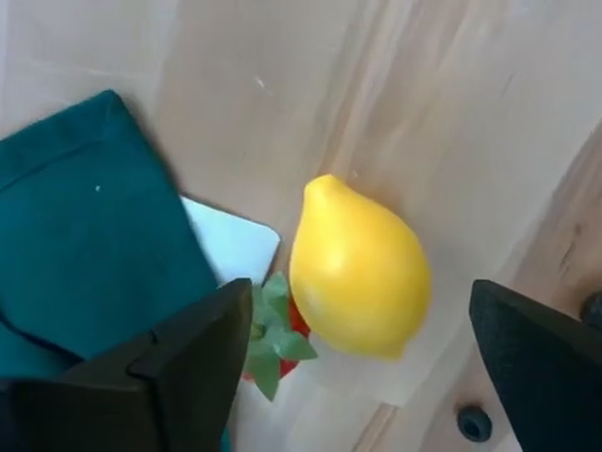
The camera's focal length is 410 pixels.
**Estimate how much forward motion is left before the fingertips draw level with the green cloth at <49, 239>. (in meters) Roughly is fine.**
0.03

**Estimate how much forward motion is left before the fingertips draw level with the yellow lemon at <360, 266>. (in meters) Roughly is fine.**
0.01

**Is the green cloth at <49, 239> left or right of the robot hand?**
left

